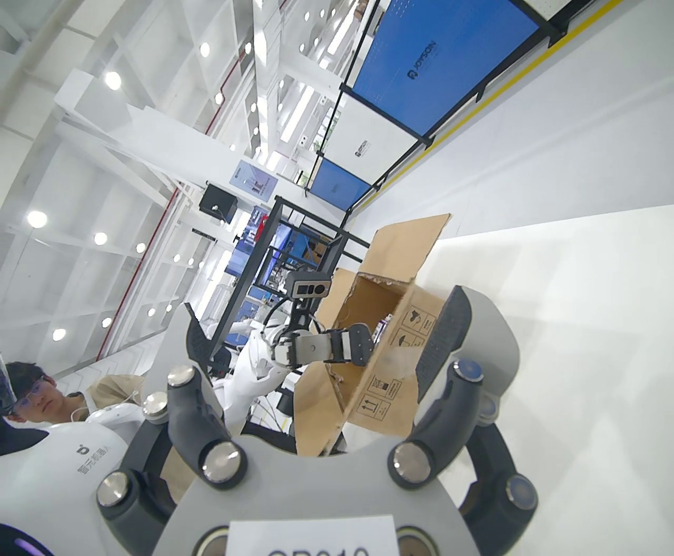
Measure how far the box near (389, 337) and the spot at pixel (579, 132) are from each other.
151.1 cm
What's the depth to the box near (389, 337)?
37.5 cm
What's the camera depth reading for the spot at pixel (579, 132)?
107.1 cm
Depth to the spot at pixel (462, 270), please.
54.1 cm
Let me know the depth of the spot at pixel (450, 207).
189.6 cm
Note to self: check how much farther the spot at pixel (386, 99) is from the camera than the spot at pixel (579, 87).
140.2 cm
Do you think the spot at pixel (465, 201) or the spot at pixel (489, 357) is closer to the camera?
the spot at pixel (489, 357)
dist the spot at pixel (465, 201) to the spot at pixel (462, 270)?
148.6 cm
